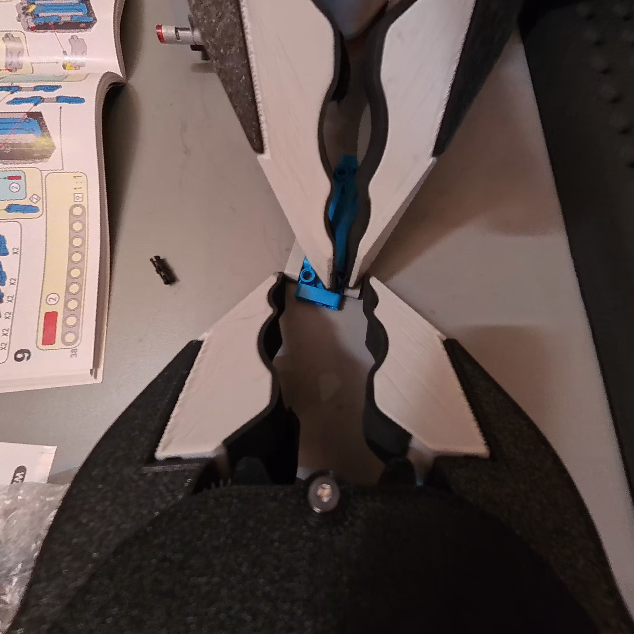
**Question:** From the camera, how far is point (97, 351) (centimetres)? Reply in plain English.
**Answer:** Maybe 14.8 centimetres.

**Question:** Point (272, 453) nearer to the lens than point (168, 493)?
**Answer:** No

**Question:** Which is at less depth: point (360, 71) or point (549, 373)? Reply in plain English.
**Answer:** Point (549, 373) is nearer the lens.

**Question:** Depth to point (602, 307), please. Answer in centimetres. Reply in plain English.
**Answer:** It's about 14.2 centimetres away.

**Question:** What depth would a depth sensor at the camera report for point (456, 206) (centimetres)? Reply in plain English.
**Answer:** About 16.3 centimetres from the camera.

**Question:** Taking depth into account, what's the distance between point (602, 307) and point (456, 206) (centimetres)? Reply in plain English.
**Answer:** Roughly 9.0 centimetres in a straight line.

**Question:** Based on this photo, what's the distance between point (549, 373) and point (97, 351) (centimetres)? Reply in plain English.
**Answer:** Approximately 22.6 centimetres.

